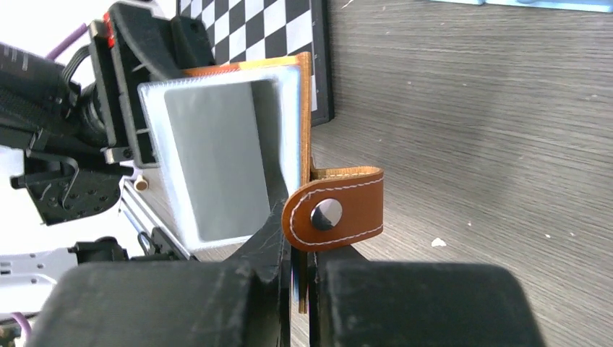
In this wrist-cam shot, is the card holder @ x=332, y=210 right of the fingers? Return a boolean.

True

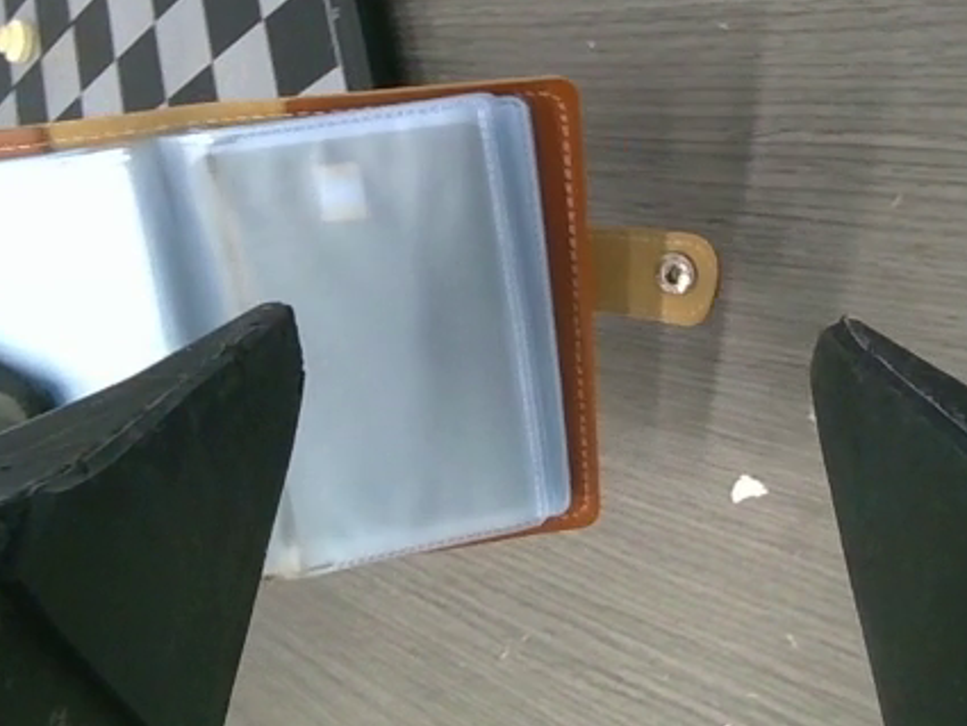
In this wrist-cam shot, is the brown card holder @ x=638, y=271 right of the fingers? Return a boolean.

True

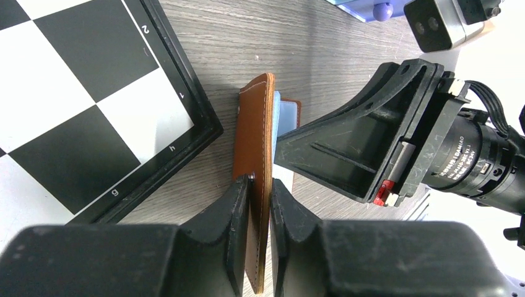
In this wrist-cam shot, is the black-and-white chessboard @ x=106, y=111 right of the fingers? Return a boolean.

False

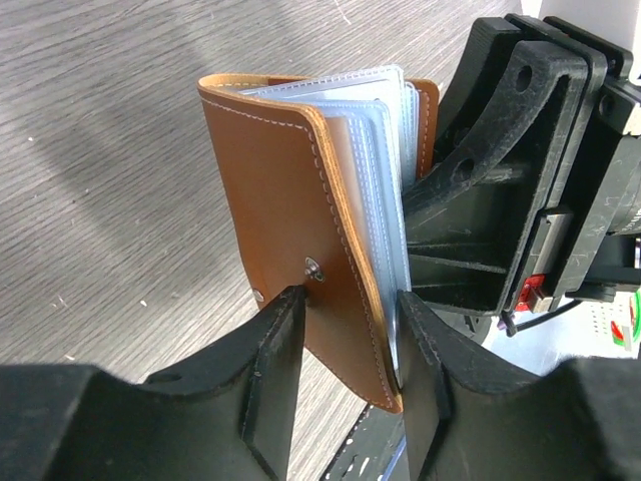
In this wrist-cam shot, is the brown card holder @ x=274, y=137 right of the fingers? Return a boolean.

False

